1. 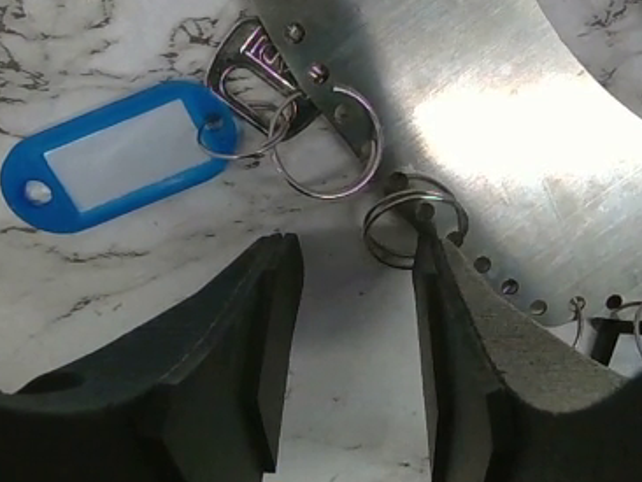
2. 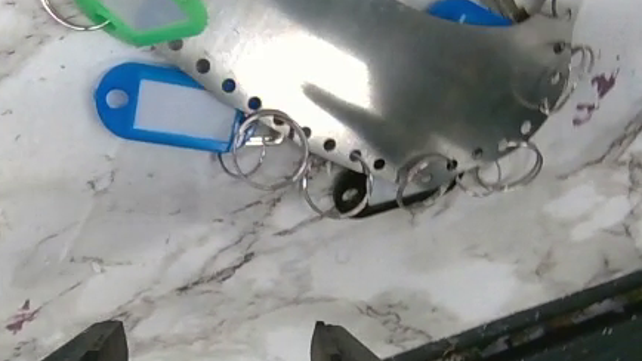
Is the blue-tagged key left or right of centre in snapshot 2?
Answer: Left
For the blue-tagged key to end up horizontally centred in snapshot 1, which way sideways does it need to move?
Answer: Right
